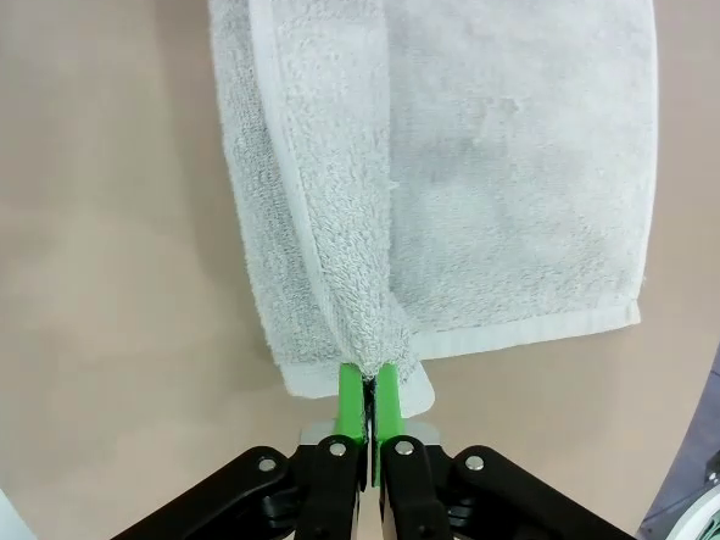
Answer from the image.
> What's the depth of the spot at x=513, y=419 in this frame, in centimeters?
26.3 cm from the camera.
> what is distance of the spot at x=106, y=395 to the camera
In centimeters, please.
Approximately 21.1 cm.
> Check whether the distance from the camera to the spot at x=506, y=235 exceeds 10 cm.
Yes
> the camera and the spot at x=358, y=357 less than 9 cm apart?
No
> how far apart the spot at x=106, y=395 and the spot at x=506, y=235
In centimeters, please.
Estimated: 23.2 cm.
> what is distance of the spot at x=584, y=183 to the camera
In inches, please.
The camera is 8.4 in from the spot at x=584, y=183.
